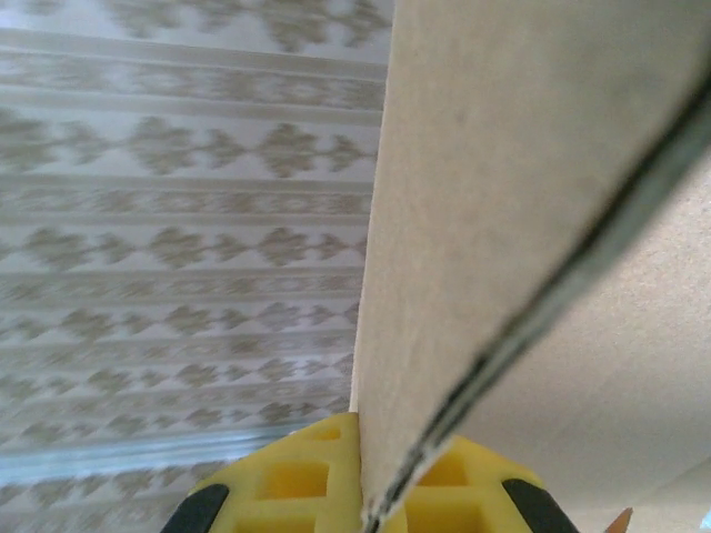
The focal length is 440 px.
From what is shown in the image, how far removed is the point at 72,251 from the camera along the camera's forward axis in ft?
1.65

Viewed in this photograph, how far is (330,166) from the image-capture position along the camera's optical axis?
1.675ft

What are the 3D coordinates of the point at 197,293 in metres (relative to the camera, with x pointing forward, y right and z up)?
(0.596, -0.222, -0.038)

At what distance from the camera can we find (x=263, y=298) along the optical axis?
0.63 metres

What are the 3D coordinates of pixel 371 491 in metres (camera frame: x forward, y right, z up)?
(0.061, 0.002, -0.032)

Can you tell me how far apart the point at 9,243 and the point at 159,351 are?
9.90 inches

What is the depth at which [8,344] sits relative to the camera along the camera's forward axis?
578 mm

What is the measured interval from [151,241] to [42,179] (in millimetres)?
125

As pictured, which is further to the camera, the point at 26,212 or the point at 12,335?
the point at 12,335

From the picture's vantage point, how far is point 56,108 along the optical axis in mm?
398

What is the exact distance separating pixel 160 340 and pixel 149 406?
182mm

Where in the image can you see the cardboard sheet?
(500, 200)

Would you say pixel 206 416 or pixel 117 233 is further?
pixel 206 416

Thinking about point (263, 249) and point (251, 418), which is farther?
point (251, 418)

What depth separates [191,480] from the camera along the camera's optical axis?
0.84 m

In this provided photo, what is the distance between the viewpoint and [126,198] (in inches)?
18.74

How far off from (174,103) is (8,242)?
0.26m

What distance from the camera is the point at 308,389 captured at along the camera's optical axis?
2.704ft
